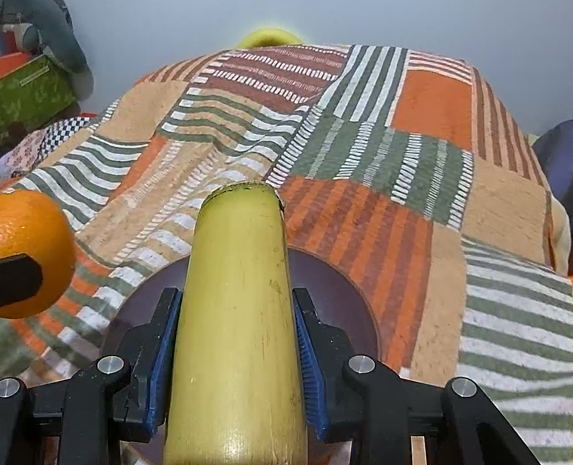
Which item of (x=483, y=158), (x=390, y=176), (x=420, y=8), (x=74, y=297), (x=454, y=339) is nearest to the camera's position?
(x=454, y=339)

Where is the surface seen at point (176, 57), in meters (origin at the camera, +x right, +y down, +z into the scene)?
(-0.424, -0.708, 1.232)

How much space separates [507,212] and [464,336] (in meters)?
0.20

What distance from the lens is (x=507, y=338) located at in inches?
8.83

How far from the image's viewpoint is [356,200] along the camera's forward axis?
1.109ft

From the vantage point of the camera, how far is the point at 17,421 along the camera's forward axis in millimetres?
48

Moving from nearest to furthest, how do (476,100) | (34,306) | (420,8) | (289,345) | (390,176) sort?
1. (289,345)
2. (34,306)
3. (390,176)
4. (476,100)
5. (420,8)

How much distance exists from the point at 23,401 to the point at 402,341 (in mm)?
229

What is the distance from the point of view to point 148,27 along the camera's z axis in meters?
1.15

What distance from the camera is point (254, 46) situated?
1.14m

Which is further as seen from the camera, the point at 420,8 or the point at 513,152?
the point at 420,8

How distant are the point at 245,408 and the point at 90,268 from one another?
11.38 inches

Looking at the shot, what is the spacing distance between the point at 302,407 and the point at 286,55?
556 millimetres

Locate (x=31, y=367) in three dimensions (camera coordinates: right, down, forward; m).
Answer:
(-0.203, 0.117, 0.214)

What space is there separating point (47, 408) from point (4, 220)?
94mm

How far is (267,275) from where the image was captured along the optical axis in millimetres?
101

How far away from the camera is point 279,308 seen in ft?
0.31

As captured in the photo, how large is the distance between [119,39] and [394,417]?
5.185 feet

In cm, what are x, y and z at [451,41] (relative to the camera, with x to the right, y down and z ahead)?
(62.0, -65.6, 101.2)

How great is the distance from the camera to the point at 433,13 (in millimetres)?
957

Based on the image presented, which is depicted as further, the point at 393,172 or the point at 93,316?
the point at 393,172

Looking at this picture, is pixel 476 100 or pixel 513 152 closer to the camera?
pixel 513 152
